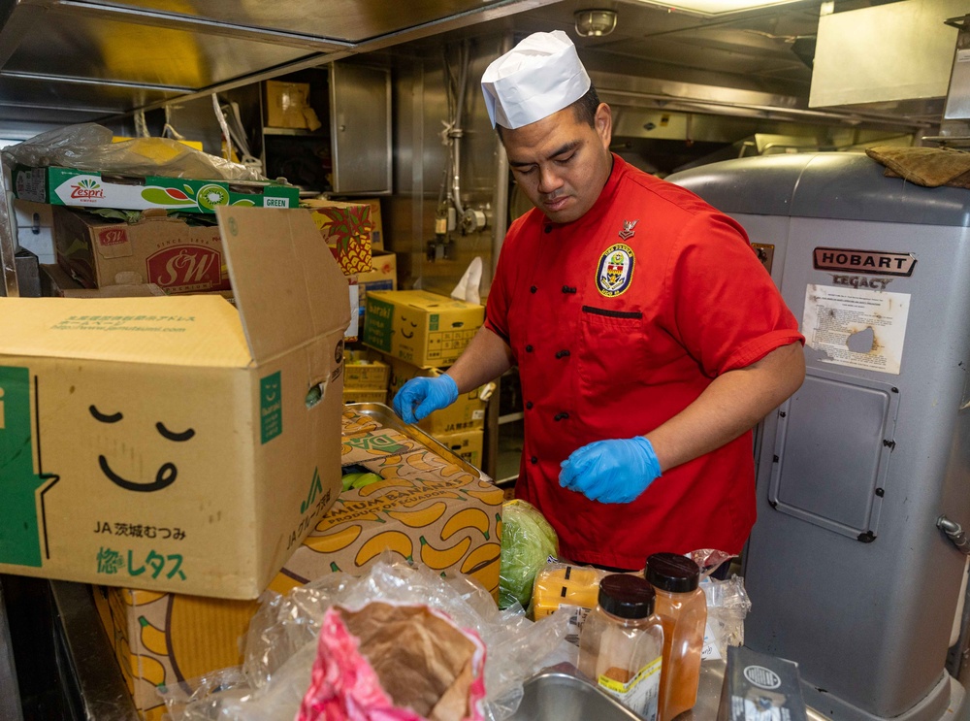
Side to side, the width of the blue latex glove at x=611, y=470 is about 0.10 m.
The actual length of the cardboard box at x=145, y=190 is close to 0.49 m.
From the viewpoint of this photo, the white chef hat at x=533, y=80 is 1.54 m away.
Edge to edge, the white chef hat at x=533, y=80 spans 0.17 m.
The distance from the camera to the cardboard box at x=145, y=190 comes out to 1.62 m.
